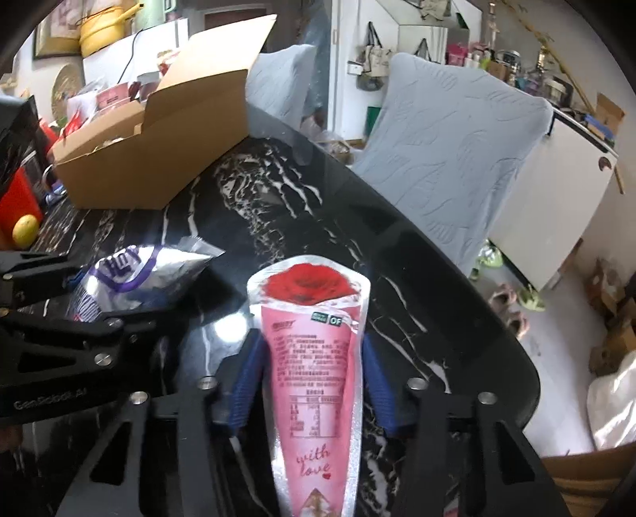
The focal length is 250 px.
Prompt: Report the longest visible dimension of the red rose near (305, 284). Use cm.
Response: 4.5 centimetres

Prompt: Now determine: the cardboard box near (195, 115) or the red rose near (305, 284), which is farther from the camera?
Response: the cardboard box

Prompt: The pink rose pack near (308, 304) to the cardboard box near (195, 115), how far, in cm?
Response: 25.1 centimetres

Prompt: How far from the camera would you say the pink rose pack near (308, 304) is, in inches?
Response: 4.9 inches

